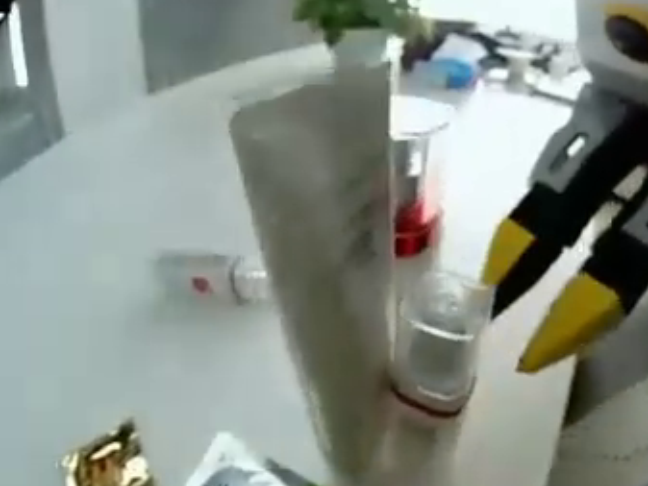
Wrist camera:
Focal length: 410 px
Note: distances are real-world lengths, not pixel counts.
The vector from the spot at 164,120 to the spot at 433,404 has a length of 860 millimetres.
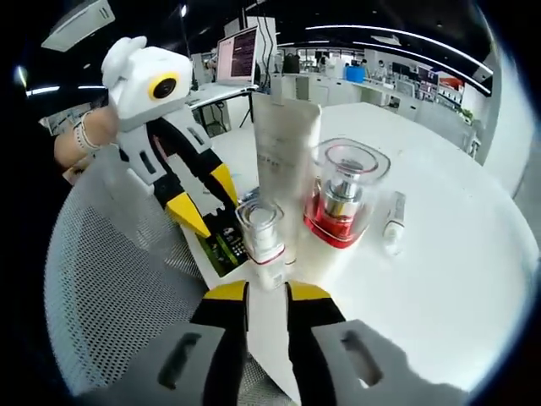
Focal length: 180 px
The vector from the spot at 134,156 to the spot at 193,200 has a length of 200 millimetres.
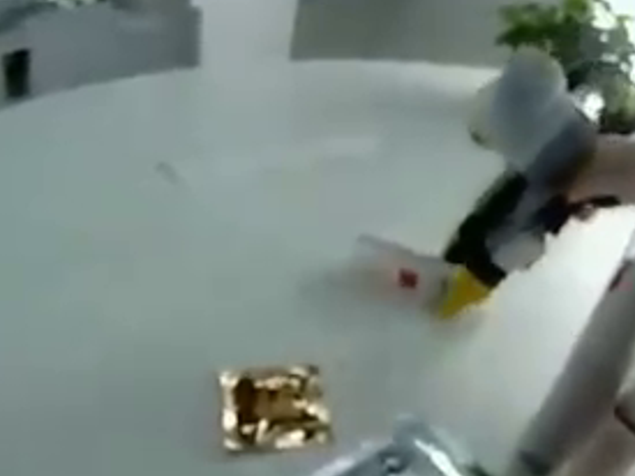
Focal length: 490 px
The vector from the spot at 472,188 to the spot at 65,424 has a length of 528 millimetres.
